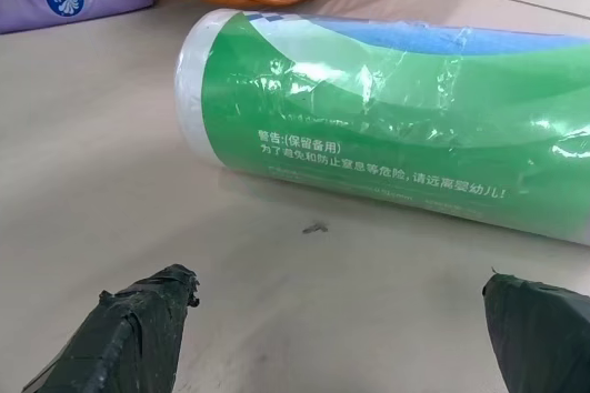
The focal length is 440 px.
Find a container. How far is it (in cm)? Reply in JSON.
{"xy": [415, 116], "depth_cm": 12.7}
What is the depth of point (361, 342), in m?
0.131
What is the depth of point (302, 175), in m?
0.153
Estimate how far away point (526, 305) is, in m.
0.084
